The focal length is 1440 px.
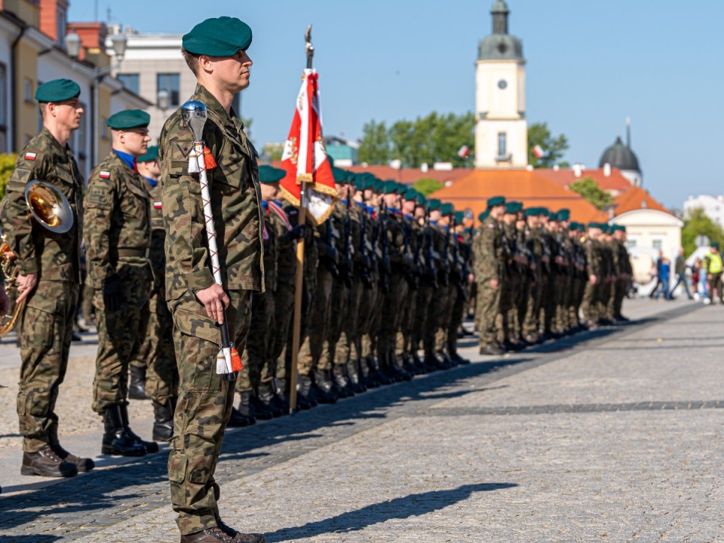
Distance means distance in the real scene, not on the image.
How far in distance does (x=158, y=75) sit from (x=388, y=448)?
66476mm

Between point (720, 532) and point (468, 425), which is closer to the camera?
point (720, 532)

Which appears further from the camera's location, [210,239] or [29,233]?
[29,233]

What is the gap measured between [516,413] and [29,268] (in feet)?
14.9

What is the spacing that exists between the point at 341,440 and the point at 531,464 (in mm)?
1743

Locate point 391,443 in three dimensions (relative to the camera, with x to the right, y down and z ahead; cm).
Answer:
(19, 112, 943)

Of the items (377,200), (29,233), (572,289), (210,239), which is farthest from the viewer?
(572,289)

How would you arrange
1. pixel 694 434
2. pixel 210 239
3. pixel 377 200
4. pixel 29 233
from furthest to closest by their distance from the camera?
pixel 377 200
pixel 694 434
pixel 29 233
pixel 210 239

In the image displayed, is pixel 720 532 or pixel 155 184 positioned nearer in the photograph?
pixel 720 532

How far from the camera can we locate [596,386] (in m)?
13.6

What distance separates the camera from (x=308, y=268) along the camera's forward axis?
12.0 m

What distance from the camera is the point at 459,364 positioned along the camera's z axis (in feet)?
57.1

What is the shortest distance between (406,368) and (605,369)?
2246 mm

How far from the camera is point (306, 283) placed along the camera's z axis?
39.1ft

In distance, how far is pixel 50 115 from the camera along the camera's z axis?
8.20m

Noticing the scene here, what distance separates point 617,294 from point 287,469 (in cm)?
2331

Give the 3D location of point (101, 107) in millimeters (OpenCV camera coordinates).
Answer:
(-9007, -5670, 49712)

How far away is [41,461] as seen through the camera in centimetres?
806

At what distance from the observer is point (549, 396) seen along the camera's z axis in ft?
41.4

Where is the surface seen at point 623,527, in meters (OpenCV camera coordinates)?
(1.14, 1.12, 6.29)

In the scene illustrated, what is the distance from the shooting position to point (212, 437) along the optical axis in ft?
19.1

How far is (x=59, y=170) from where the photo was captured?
810 centimetres

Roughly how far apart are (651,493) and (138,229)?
12.0ft
